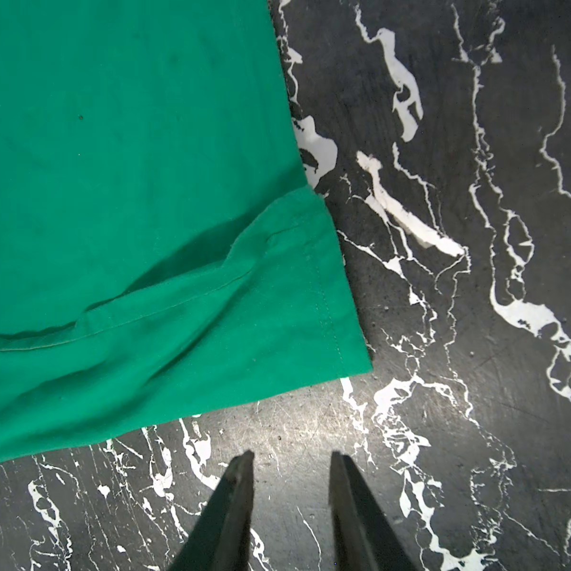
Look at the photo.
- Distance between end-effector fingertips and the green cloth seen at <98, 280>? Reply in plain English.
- The gap between the jaw tips and the green cloth seen at <98, 280> is about 19.9 cm.
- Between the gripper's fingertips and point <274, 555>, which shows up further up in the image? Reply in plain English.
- The gripper's fingertips are further up in the image.
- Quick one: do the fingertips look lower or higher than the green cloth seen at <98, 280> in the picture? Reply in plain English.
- The fingertips are lower in the picture.
